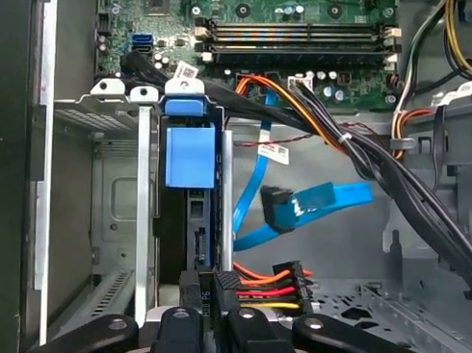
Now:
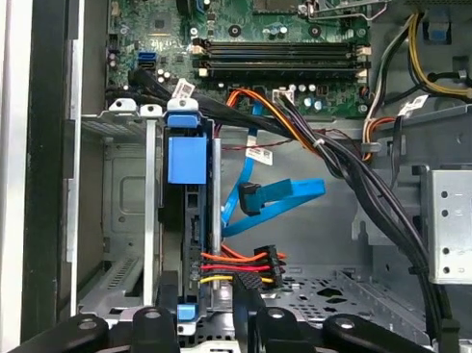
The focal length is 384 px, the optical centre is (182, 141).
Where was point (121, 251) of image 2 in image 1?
[113, 263]
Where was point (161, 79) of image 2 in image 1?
[158, 65]
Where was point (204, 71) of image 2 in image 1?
[208, 55]
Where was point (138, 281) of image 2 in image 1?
[129, 304]
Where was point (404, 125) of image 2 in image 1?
[446, 117]
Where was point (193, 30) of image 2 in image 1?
[195, 9]
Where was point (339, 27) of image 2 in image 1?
[363, 6]
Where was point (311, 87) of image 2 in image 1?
[332, 74]
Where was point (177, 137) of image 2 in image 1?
[177, 127]
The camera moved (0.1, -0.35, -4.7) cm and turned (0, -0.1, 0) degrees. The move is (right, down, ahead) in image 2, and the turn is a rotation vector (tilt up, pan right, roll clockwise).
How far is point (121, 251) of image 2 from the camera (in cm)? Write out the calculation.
In image 1: (113, 263)
Lens distortion: small
With the camera's turn undone = (113, 263) rotated by (0, 0.1, 0) degrees = (114, 263)
Shift in y = 263 - 251 = 12 px
Pixels from centre = 263 - 141 = 122 px
Depth = (focal length * move down - pixels from centre * move ahead) / shift = (384 * (-0.35) - 122 * (-4.7)) / 12 = (-134.4 - (-573.4)) / 12 = 439 / 12 = 36.6 cm
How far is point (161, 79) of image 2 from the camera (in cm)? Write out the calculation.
In image 1: (158, 65)
Lens distortion: small
With the camera's turn undone = (158, 65) rotated by (0, 0.1, 0) degrees = (159, 65)
Shift in y = 65 - 79 = -14 px
Pixels from centre = 65 - 141 = -76 px
Depth = (focal length * move down - pixels from centre * move ahead) / shift = (384 * (-0.35) - (-76) * (-4.7)) / (-14) = (-134.4 - 357.2) / (-14) = -491.6 / (-14) = 35.1 cm
